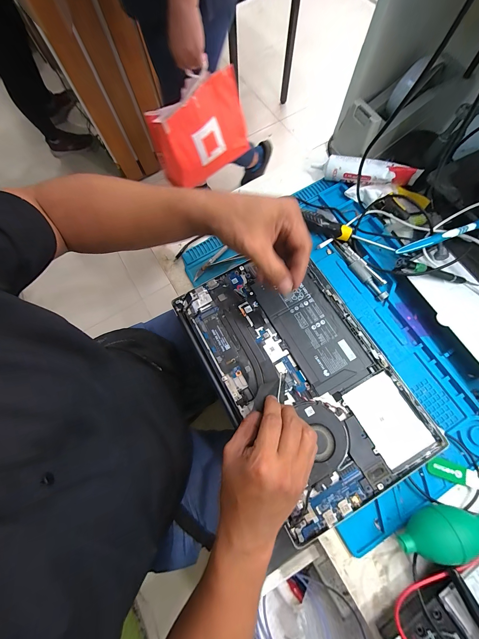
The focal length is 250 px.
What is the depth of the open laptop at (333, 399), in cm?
34.3
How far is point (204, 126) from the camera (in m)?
0.675
